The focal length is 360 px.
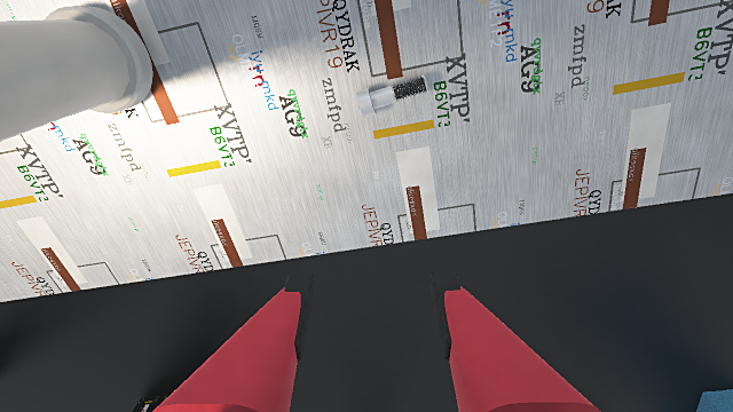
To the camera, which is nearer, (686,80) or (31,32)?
(31,32)

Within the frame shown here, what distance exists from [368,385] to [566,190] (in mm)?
1906

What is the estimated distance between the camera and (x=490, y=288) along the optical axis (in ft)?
5.419

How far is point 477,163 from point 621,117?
13.9 centimetres

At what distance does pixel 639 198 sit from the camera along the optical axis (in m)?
0.387

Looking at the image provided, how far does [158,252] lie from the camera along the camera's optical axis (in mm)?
443

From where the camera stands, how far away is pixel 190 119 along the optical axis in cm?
36.4

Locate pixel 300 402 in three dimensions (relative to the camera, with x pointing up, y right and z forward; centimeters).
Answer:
(-112.9, -37.9, 208.6)

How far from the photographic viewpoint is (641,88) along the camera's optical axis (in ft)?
1.101

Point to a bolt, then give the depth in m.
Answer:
[387, 95], 0.327 m

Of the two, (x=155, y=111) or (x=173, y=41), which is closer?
(x=173, y=41)

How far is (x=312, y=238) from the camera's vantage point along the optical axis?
0.426m

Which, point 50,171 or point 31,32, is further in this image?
point 50,171

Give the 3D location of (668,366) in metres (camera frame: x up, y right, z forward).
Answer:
(-0.819, 1.536, 1.846)

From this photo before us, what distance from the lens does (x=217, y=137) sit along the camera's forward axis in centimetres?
37.2

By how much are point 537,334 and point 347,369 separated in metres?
0.983

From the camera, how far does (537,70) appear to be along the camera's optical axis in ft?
1.087

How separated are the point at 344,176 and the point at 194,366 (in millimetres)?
2043
